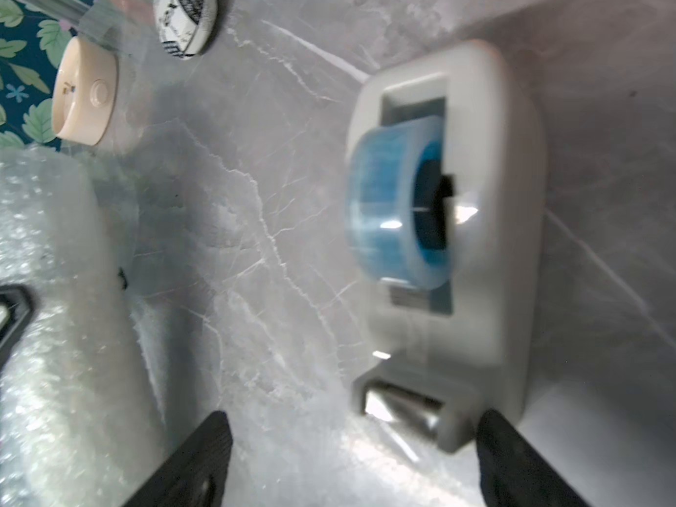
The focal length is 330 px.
<question>Which half of the photo should I crop off to keep the part of the bubble wrap @ <82, 435>, left or right?</question>
<answer>Right.</answer>
<question>To set a sponge in the same half of the image as the part of the bubble wrap @ <82, 435>, should the robot put it in the right or left half?</question>
<answer>Left.</answer>
